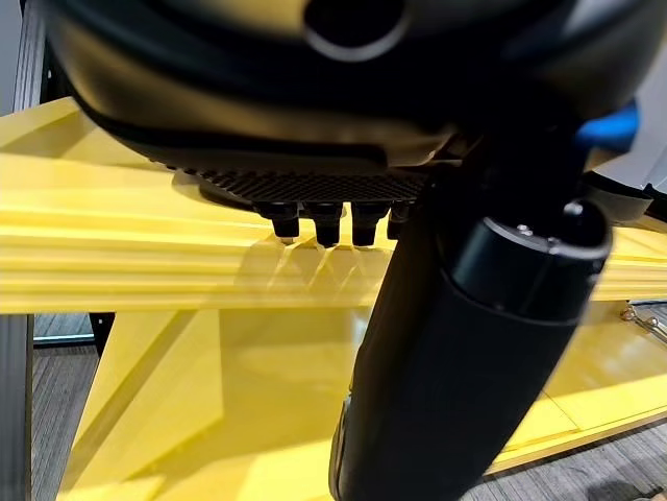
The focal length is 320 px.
[request] Give me the depth of the point at (247,227). A rough figure will do.
[reply] about 19 centimeters
[request] Could you check which is nearer to the camera, the point at (408,372) or the point at (649,462)?
[reply] the point at (408,372)
[request] The point at (650,433) is how far from the camera? A rough figure will do.
[reply] about 87 centimeters
[request] Depth to the point at (347,434), please. A rough figure will do.
[reply] about 11 centimeters
[request] What depth would a depth sensor at the camera report for the point at (390,167)? A rough figure will do.
[reply] about 7 centimeters
[request] Guess how far the point at (415,419) is from the lens. A rough figure will do.
[reply] about 8 centimeters
[request] How much distance lies between the point at (347,434) and the point at (650,433), point to point? A rough figure will do.
[reply] about 121 centimeters
